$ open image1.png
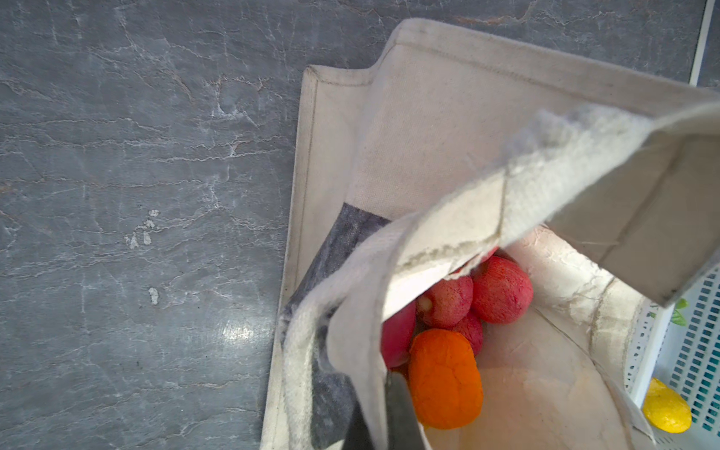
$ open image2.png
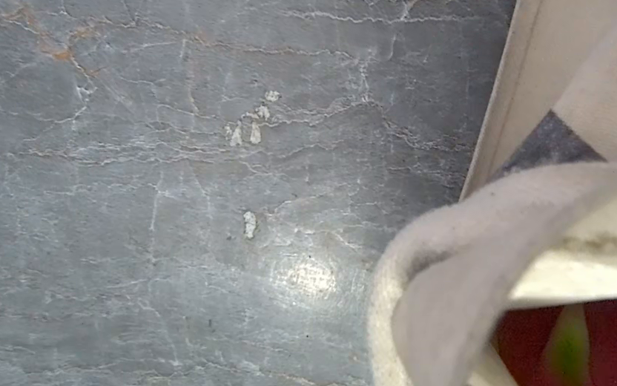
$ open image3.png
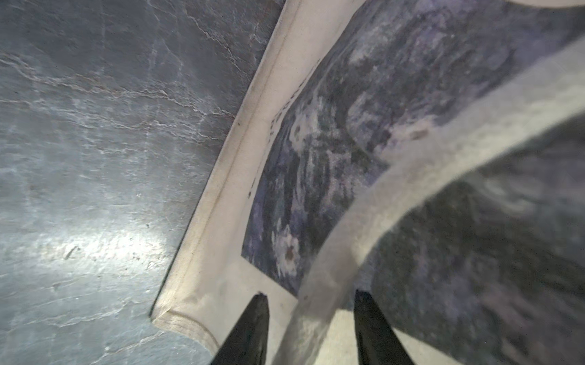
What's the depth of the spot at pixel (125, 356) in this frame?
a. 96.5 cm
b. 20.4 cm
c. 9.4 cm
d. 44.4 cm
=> b
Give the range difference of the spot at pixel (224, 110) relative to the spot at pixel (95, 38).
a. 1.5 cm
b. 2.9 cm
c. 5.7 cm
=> c
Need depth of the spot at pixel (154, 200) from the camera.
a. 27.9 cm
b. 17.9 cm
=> b
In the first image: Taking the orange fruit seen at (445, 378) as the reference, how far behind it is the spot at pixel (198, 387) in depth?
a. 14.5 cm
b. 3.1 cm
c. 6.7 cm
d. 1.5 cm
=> c
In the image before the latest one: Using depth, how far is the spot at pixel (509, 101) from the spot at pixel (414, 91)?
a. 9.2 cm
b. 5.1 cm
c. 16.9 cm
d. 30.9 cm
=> b
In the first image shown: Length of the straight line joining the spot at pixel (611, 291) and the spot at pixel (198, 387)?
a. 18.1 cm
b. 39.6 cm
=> b
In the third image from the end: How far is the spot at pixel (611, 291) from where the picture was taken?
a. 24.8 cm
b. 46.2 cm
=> a
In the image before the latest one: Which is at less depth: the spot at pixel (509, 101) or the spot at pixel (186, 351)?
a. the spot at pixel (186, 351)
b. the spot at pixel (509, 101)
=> b
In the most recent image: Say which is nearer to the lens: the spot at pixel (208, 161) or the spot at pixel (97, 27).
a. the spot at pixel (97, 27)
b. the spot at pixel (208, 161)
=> a
